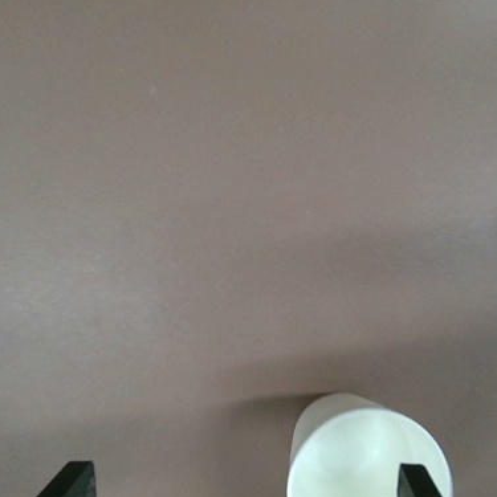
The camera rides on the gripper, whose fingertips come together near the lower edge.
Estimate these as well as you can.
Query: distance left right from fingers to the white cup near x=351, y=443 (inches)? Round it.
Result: Right by 2 inches
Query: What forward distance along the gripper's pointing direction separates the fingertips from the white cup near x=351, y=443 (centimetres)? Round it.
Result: 15 centimetres
